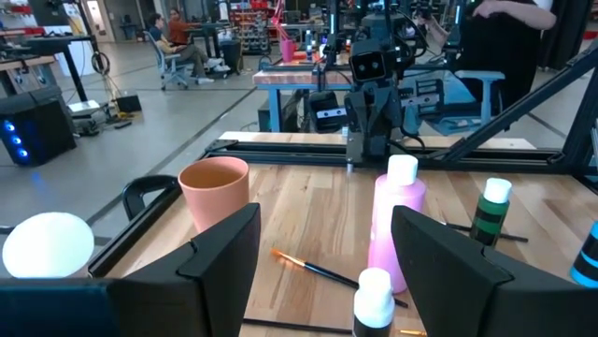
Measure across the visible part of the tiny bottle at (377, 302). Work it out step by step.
Actual size ≈ 3.2 cm
Endpoints: (354, 301), (394, 303)
Size in the image = √((394 − 354)² + (303 − 301)²) = 40 px
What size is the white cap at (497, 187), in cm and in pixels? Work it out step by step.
Actual size ≈ 3.0 cm
Endpoints: (494, 202), (500, 179)
Size in the image = √((500 − 494)² + (202 − 179)²) = 24 px
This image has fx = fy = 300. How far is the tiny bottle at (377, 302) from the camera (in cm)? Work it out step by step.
Depth = focal length × actual size ÷ size in the image = 300 × 3.2 ÷ 40 = 24.0 cm
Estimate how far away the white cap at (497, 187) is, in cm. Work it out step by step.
Depth = focal length × actual size ÷ size in the image = 300 × 3.0 ÷ 24 = 37.5 cm
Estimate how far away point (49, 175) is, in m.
2.541
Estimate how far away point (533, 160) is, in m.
0.582
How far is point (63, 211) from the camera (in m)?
2.056
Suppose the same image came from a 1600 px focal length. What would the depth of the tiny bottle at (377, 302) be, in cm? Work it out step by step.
Depth = focal length × actual size ÷ size in the image = 1600 × 3.2 ÷ 40 = 128.0 cm
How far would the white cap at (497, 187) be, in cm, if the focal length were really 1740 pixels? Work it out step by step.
Depth = focal length × actual size ÷ size in the image = 1740 × 3.0 ÷ 24 = 217.5 cm
